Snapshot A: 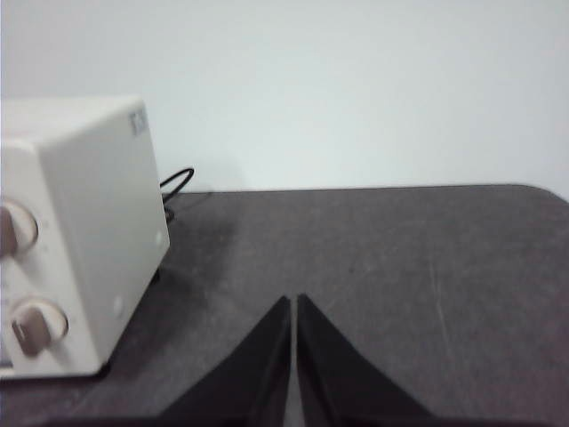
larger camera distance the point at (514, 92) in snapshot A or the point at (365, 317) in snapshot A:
the point at (514, 92) in snapshot A
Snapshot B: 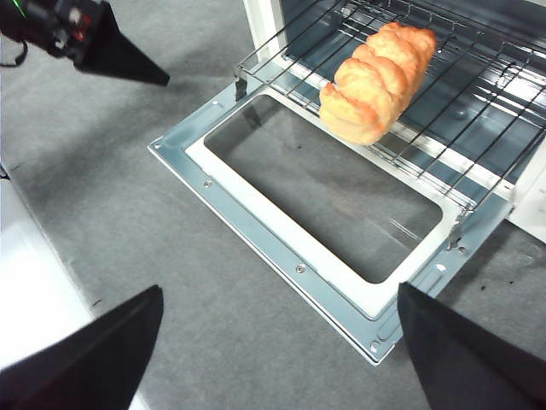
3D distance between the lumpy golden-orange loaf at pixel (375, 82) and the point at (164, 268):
10 inches
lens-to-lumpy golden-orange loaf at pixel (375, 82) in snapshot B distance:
11 inches
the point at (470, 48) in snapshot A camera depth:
25 inches
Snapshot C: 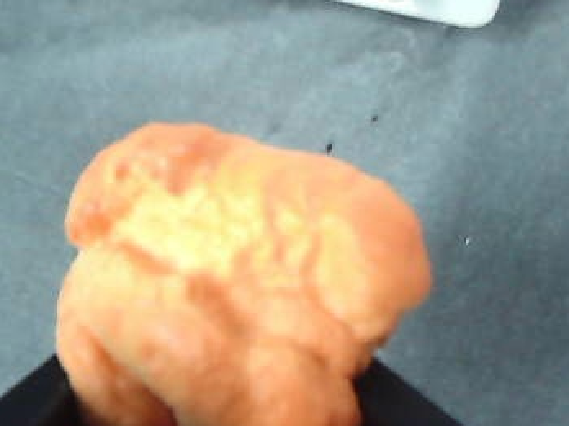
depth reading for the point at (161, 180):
4 inches
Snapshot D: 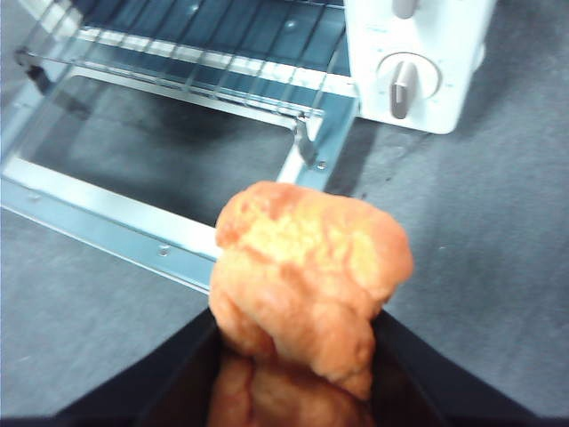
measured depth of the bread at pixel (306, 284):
4 inches
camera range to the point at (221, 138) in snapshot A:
27 inches
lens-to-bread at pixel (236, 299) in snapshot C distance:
4 inches
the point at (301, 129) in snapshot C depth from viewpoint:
12 inches
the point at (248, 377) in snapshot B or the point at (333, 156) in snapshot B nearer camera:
the point at (248, 377) in snapshot B
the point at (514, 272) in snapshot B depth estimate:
12 inches
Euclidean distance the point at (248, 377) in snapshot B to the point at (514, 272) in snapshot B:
9 inches
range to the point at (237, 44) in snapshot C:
13 inches
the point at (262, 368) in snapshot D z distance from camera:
4 inches
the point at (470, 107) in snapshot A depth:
27 inches
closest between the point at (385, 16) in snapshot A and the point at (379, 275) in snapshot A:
the point at (379, 275) in snapshot A
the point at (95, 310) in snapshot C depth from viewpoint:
4 inches
